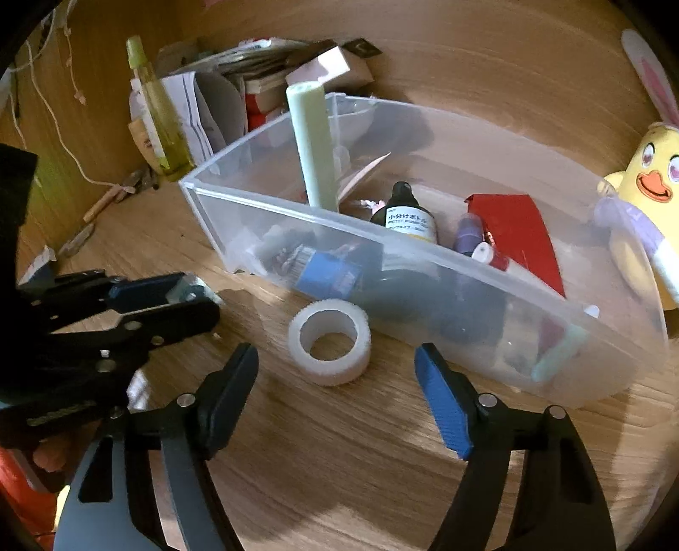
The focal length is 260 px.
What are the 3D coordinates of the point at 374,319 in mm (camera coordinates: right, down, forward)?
(20, 19, 133)

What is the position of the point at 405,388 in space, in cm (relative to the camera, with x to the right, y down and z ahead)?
(3.6, 5.4, 12.1)

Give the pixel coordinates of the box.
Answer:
[467, 271]

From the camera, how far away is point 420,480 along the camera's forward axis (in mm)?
92

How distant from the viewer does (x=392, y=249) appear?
0.08 metres

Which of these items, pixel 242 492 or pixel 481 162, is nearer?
pixel 242 492

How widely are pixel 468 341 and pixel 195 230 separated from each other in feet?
0.75

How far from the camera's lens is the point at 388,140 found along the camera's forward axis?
0.20m

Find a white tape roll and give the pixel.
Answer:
[329,341]

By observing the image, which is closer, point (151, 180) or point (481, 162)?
point (481, 162)

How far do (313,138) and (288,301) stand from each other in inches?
3.78

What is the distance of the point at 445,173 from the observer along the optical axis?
197 mm

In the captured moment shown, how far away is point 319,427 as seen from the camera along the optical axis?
11.3cm

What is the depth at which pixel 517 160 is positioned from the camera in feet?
0.49

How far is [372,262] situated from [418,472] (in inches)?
3.92

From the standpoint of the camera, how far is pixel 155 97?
19.5cm

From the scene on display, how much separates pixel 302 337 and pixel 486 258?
0.10 m

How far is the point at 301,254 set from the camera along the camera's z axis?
115 mm

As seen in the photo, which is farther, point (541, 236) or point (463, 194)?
point (463, 194)
